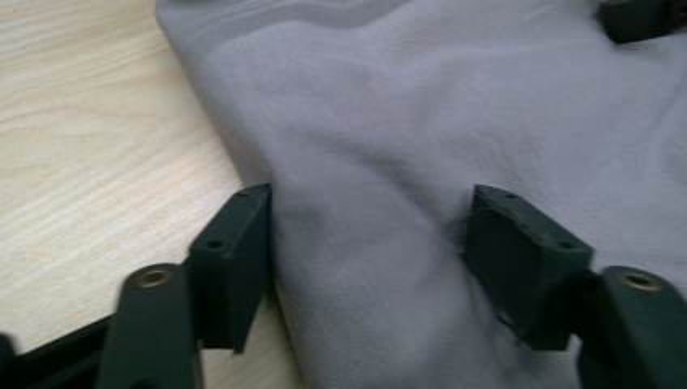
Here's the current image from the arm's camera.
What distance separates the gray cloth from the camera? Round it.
0.11 metres
